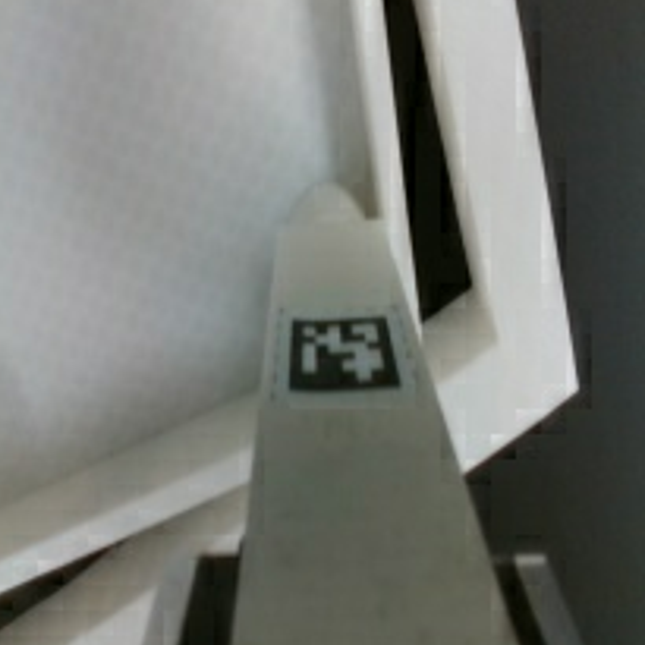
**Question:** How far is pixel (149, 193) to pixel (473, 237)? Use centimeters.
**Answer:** approx. 10.4 cm

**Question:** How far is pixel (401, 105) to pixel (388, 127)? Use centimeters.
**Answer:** approx. 3.0 cm

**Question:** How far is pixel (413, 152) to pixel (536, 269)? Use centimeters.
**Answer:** approx. 4.3 cm

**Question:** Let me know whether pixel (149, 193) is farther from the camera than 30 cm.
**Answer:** no

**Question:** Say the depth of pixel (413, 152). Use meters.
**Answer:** approx. 0.162 m

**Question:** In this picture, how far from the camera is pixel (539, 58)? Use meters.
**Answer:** approx. 0.164 m

